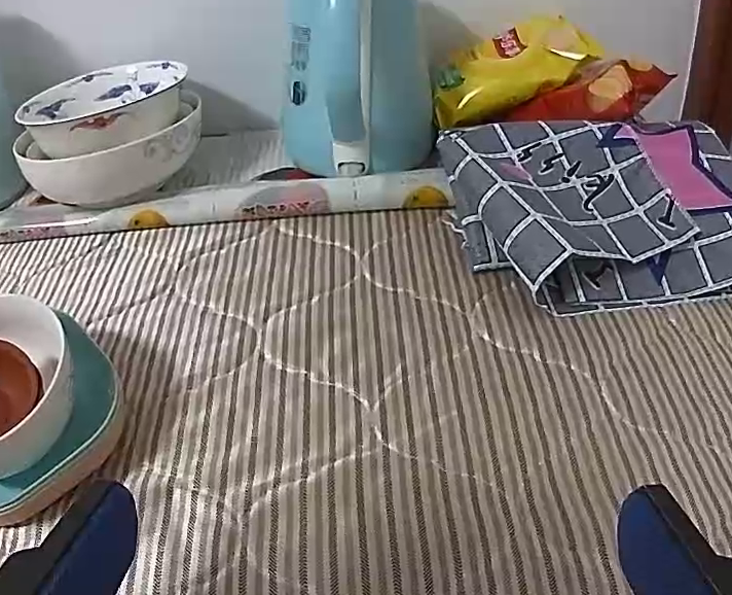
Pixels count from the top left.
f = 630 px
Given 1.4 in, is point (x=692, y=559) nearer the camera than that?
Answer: no
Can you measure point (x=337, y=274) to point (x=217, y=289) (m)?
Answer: Best guess: 0.094 m.
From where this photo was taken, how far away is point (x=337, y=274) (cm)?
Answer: Looks like 49.0 cm.
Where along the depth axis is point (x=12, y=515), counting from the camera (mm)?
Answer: Looks like 306 mm.
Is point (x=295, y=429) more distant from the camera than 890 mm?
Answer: no
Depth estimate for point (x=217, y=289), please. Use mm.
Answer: Approximately 482 mm.
